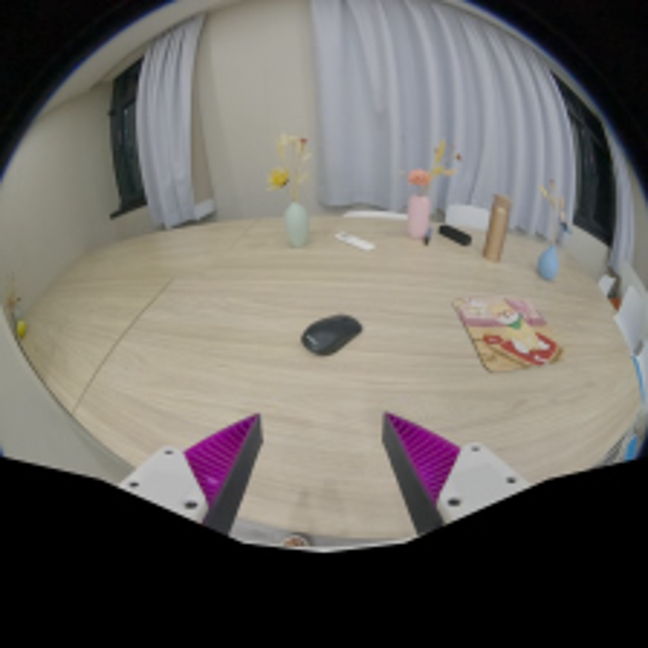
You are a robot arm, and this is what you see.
For pixel x=435, y=212 and pixel x=282, y=337, whose distance to the camera is larger? Answer in a sentence.
Of pixel x=435, y=212 and pixel x=282, y=337, the camera is farther from pixel x=435, y=212.
What distance is pixel x=267, y=342 from the camera at? Answer in a sentence.
As far as I can tell, pixel x=267, y=342 is 435 millimetres from the camera.
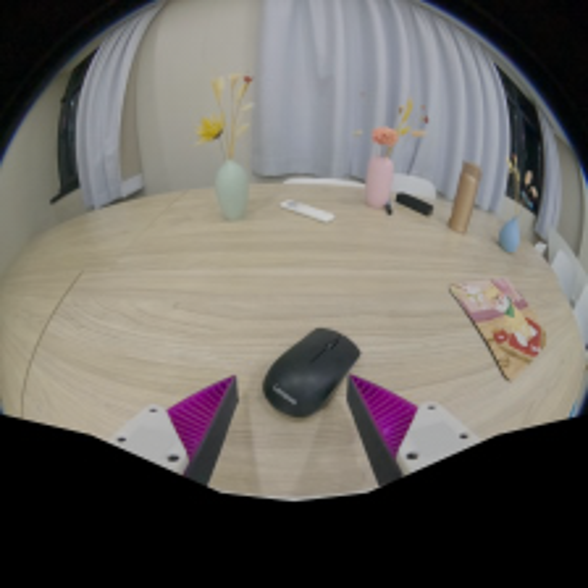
For pixel x=103, y=237 and pixel x=295, y=282, whose distance to the camera is larger? Answer in a sentence.
Of pixel x=103, y=237 and pixel x=295, y=282, the camera is farther from pixel x=103, y=237.
What distance is pixel x=384, y=473 from the camera at? Answer in a sentence.
As far as I can tell, pixel x=384, y=473 is 67 millimetres from the camera.
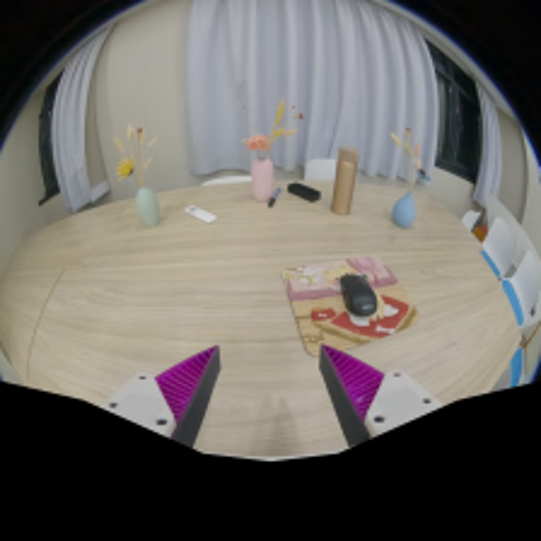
For pixel x=160, y=134 and pixel x=336, y=259, whose distance to the camera is larger? Answer in a sentence.
Of pixel x=160, y=134 and pixel x=336, y=259, the camera is farther from pixel x=160, y=134.
What distance is pixel x=182, y=216 from the camera at? Answer in a sentence.
As far as I can tell, pixel x=182, y=216 is 636 millimetres from the camera.
